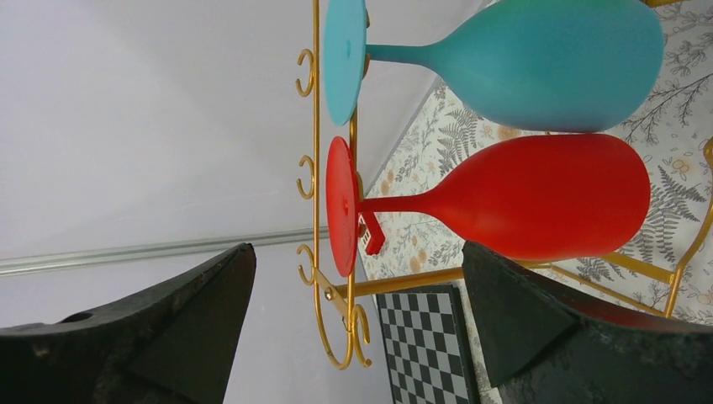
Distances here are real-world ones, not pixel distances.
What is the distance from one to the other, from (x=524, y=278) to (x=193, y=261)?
0.998 meters

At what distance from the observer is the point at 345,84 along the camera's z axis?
0.177m

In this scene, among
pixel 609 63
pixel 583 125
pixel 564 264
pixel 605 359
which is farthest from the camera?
pixel 564 264

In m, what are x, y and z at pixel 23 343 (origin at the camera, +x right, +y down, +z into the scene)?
(-0.045, 0.018, 0.048)

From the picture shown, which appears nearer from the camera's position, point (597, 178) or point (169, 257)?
point (597, 178)

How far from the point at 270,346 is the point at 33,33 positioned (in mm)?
764

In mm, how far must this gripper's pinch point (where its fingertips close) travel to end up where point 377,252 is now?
774

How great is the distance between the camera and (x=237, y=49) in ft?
1.703

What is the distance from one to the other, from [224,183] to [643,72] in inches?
29.15

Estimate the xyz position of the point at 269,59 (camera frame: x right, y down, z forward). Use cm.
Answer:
(-13.7, -22.2, 54.8)

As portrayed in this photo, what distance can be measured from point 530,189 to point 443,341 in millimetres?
541

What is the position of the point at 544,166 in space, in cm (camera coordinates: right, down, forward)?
(9.9, -2.2, 19.5)

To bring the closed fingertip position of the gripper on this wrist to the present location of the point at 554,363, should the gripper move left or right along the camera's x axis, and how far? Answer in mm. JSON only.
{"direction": "right", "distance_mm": 44}

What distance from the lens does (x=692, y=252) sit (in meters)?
0.333

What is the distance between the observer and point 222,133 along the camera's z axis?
65.3cm

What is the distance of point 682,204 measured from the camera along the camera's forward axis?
0.339 metres

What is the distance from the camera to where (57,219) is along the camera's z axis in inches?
29.10

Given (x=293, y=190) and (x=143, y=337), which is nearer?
(x=143, y=337)

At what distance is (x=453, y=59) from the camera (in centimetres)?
18.9

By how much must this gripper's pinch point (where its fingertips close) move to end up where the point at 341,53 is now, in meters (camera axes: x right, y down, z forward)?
(-0.008, -0.095, 0.034)

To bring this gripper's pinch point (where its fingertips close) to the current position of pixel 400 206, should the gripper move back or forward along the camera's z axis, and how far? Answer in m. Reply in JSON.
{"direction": "forward", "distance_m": 0.048}

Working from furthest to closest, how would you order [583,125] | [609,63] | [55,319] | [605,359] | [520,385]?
[55,319] > [583,125] > [609,63] > [520,385] > [605,359]

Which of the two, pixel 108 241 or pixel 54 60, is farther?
pixel 108 241

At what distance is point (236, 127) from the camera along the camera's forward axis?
25.64 inches

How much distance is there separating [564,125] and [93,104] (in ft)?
2.025

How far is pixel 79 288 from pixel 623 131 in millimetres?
1086

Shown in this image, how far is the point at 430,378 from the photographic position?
70.8 cm
